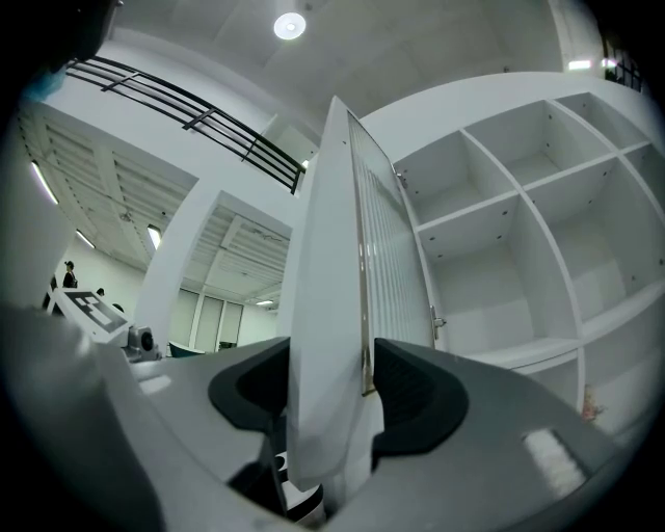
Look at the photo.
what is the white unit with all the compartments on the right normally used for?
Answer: it's used for storing or displaying things like books and household items.
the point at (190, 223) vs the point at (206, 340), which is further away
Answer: the point at (206, 340)
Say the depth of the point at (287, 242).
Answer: 212.6 centimetres
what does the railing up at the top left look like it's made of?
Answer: dark painted metal
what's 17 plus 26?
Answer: it's 43
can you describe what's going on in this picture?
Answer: a gripper has its two dark-padded fingers on either side of the edge of an open white door on a shelving unit. the shelves that can be seen to the right look mostly empty. behind it is a bright white room with a black railing on an upper level and a person in dark clothes far off to the left.
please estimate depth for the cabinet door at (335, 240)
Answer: 11.3 centimetres
